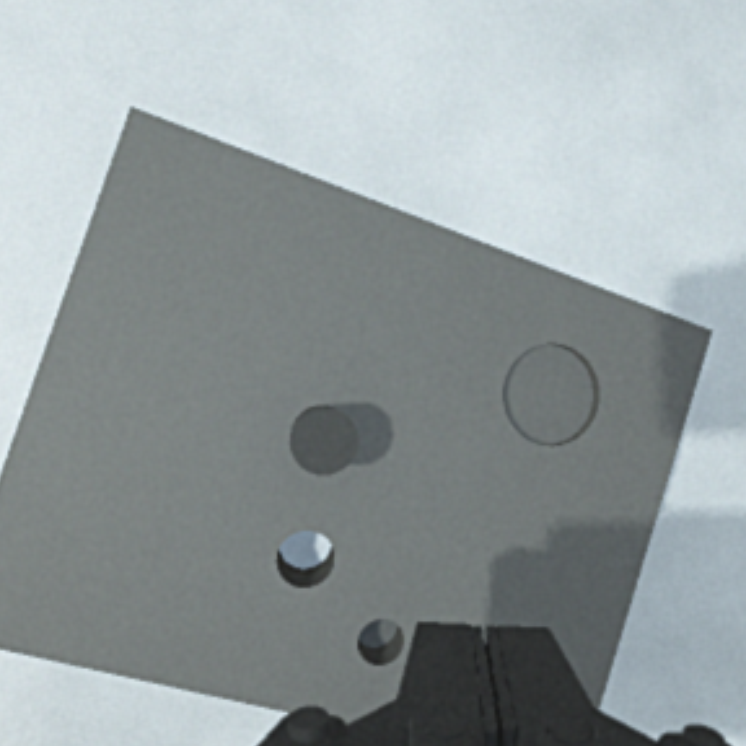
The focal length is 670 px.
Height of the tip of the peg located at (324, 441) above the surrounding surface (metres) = 0.016 meters
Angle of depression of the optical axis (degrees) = 84°
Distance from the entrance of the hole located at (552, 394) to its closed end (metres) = 0.004 meters
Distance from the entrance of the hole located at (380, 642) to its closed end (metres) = 0.011 meters
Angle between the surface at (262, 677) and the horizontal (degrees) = 0°
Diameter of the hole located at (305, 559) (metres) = 0.013 meters
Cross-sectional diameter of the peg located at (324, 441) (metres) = 0.014 meters
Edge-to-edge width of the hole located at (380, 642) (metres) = 0.011 meters
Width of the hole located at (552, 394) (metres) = 0.025 meters
